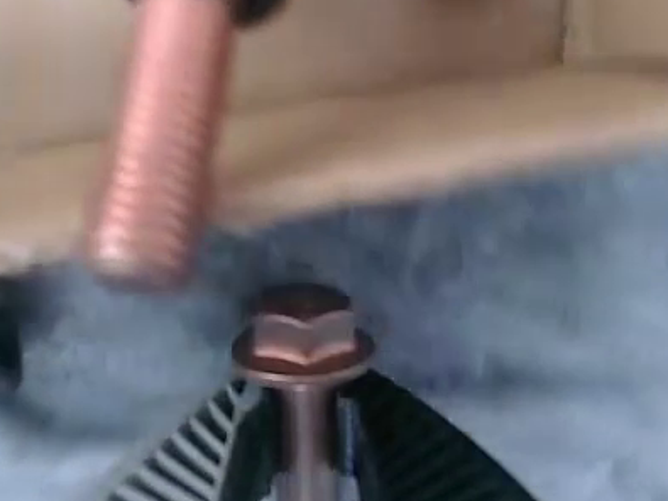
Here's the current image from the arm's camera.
Q: Distance of the copper bolt at column 303, row 337 from the lens? Measure in cm.
A: 10.6
Q: Can you estimate how far the spot at column 494, row 181 is from the copper bolt at column 303, row 337? Measure in cm.
A: 3.7
Q: In this picture, how far from the camera is the cardboard box at column 503, row 127? Measure in cm.
A: 7.9
Q: What distance is the spot at column 115, row 229 from the camera at? Measure in cm.
A: 6.3
Q: Give the depth of the spot at column 266, row 29 relative to the camera. Measure in cm.
A: 10.4
Q: I'd like to know the distance between the spot at column 266, row 29 and the spot at column 191, row 398. Measure in cm.
A: 5.5
Q: How far from the camera would you say the spot at column 293, row 83 is? Measure in cm.
A: 10.6
